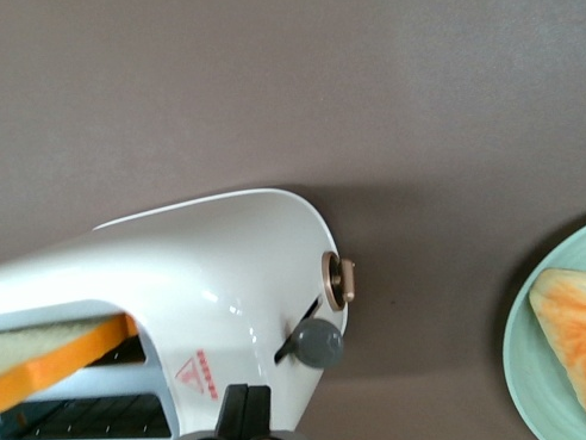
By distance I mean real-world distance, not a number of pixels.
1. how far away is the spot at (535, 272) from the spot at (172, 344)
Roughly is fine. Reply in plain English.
From the spot at (172, 344) to the spot at (535, 272) it is 218 millimeters.
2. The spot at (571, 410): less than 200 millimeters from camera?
no
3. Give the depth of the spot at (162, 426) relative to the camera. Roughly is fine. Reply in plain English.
The distance between the lens and the spot at (162, 426) is 230 millimeters.
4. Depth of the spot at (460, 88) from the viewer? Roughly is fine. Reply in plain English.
Measured from the camera, the spot at (460, 88) is 294 millimeters away.
